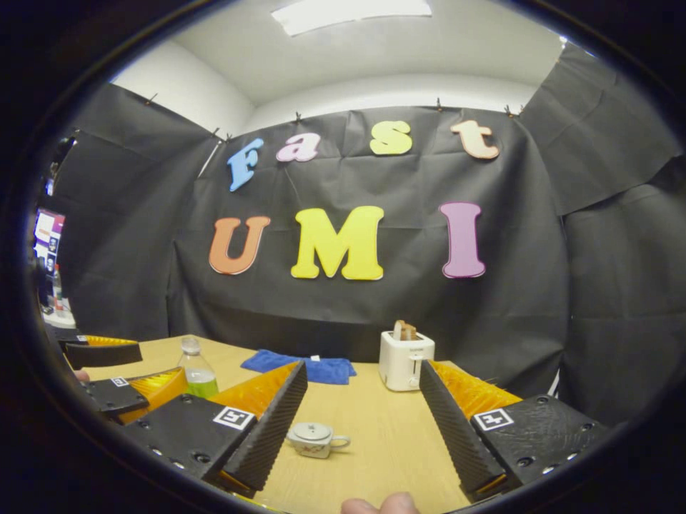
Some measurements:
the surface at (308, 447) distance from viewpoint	0.213 metres
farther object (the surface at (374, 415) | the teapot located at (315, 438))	the surface at (374, 415)
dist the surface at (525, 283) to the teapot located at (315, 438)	0.865 metres
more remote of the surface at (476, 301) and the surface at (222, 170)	the surface at (222, 170)
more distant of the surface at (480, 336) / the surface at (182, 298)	the surface at (182, 298)
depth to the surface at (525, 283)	0.672 metres
